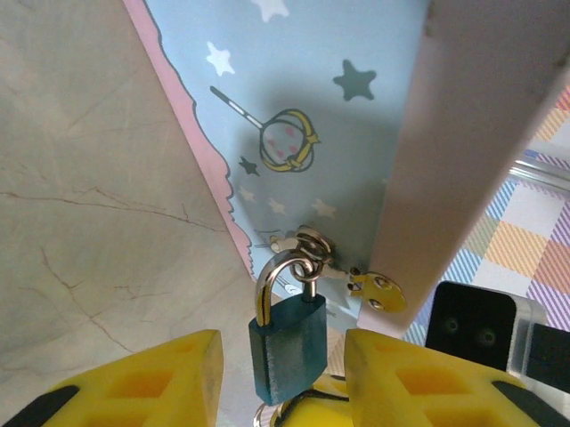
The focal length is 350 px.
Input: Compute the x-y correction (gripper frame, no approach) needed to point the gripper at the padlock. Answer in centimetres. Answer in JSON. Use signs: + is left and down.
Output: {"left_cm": -0.1, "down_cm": -0.5}
